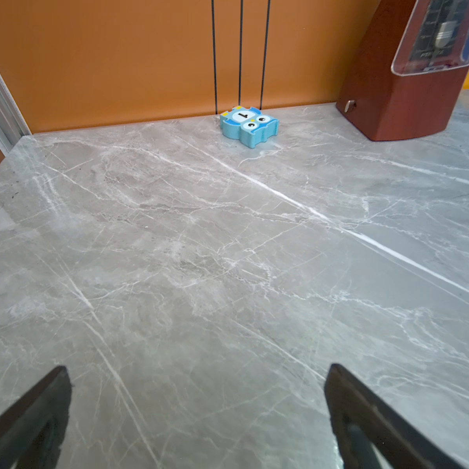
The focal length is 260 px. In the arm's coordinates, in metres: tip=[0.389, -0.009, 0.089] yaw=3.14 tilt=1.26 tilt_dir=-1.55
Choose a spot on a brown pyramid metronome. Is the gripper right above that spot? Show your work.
Brown pyramid metronome: pixel (401, 81)
Where the gripper would land: (209, 425)
Error right in the picture ≈ 0.211 m
Error up in the picture ≈ 0.263 m
Picture right, in the arm's axes = (cos(yaw), sin(yaw)) = (cos(3.14), sin(3.14)) = (-1.000, 0.002)
Picture up, in the arm's axes = (-sin(yaw), cos(yaw)) = (-0.002, -1.000)
Move = error right × picture right + error up × picture up = 0.211 × (-1.000, 0.002) + 0.263 × (-0.002, -1.000) = (-0.212, -0.263) m
New position = tip + move = (0.389, -0.009) + (-0.212, -0.263) = (0.177, -0.272) m
Length of the move = √((-0.212)² + (-0.263)²) = 0.338 m
Lined up (within 0.02 m)? 0.338 ≥ 0.02, so no
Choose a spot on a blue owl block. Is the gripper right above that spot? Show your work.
Blue owl block: pixel (247, 124)
Where the gripper would land: (209, 425)
Error right in the picture ≈ 0.058 m
Error up in the picture ≈ 0.289 m
Picture right, in the arm's axes = (cos(yaw), sin(yaw)) = (cos(3.14), sin(3.14)) = (-1.000, 0.002)
Picture up, in the arm's axes = (-sin(yaw), cos(yaw)) = (-0.002, -1.000)
Move = error right × picture right + error up × picture up = 0.058 × (-1.000, 0.002) + 0.289 × (-0.002, -1.000) = (-0.059, -0.289) m
New position = tip + move = (0.389, -0.009) + (-0.059, -0.289) = (0.330, -0.298) m
Length of the move = √((-0.059)² + (-0.289)²) = 0.295 m
Lined up (within 0.02 m)? 0.295 ≥ 0.02, so no
